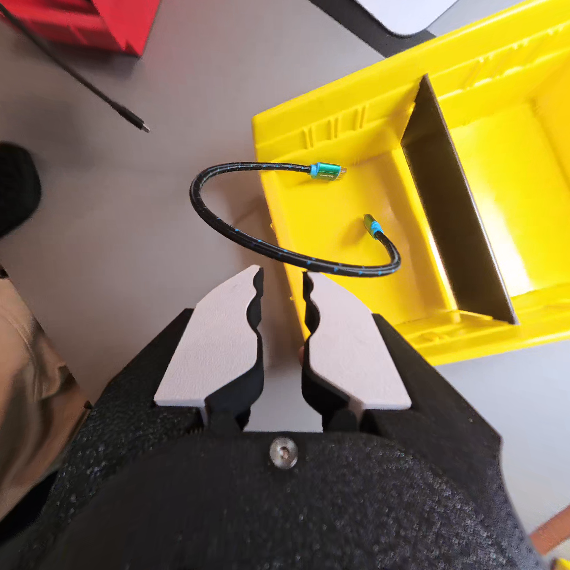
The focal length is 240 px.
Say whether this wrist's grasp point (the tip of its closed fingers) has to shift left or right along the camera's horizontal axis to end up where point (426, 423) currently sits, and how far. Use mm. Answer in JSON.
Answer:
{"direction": "right", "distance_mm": 36}

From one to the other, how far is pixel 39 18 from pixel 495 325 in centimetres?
60.6

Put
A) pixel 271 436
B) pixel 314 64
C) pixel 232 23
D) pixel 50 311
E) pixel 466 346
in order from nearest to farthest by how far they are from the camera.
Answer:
1. pixel 271 436
2. pixel 466 346
3. pixel 314 64
4. pixel 232 23
5. pixel 50 311

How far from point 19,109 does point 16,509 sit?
59.4cm

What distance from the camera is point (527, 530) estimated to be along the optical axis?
8.65 inches

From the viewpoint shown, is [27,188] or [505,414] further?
[27,188]

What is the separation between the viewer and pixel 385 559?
0.037 m

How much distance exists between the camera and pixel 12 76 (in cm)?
38.2

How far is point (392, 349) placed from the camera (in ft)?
0.259

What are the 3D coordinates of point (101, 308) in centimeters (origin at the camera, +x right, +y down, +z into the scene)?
(-25.2, 3.1, 32.7)

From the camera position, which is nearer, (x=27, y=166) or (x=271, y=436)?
(x=271, y=436)

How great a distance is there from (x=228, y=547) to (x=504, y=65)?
32.5cm

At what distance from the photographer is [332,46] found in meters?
0.285

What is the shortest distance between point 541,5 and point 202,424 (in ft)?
0.995

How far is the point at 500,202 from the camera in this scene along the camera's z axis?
0.238 metres

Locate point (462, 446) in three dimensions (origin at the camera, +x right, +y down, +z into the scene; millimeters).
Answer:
(41, 37, 55)

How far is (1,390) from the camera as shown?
28.9cm

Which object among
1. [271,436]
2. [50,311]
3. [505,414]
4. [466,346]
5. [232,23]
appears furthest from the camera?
[50,311]

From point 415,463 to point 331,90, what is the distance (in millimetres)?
223

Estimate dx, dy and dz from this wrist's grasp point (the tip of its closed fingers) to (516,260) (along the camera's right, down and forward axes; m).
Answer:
(0.227, -0.016, 0.089)

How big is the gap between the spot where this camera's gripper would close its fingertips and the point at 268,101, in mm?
269

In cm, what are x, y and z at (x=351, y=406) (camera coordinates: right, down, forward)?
(1.8, 3.2, 6.4)

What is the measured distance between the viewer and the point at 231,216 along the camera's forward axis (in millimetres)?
298

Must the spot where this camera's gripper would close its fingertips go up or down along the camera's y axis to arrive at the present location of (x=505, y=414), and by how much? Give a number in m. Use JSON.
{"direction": "down", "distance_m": 0.132}

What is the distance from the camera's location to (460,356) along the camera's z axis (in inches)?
5.93

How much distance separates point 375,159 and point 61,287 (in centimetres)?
45.0

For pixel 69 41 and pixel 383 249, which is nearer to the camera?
pixel 383 249
